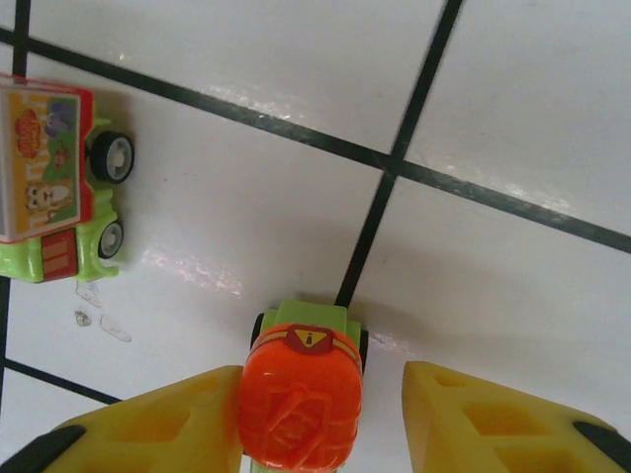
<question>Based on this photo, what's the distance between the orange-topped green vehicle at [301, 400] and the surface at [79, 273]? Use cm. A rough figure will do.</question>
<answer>6</answer>
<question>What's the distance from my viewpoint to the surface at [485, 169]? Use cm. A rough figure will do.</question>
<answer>9</answer>
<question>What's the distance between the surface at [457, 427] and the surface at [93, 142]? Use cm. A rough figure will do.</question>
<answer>10</answer>
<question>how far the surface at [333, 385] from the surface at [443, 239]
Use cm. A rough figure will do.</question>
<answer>5</answer>
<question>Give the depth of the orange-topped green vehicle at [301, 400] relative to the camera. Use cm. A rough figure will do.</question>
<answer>8</answer>
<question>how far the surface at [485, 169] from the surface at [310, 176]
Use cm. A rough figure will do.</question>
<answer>4</answer>
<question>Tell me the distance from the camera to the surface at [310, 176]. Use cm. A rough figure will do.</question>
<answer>10</answer>
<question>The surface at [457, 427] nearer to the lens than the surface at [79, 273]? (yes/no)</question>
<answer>yes</answer>
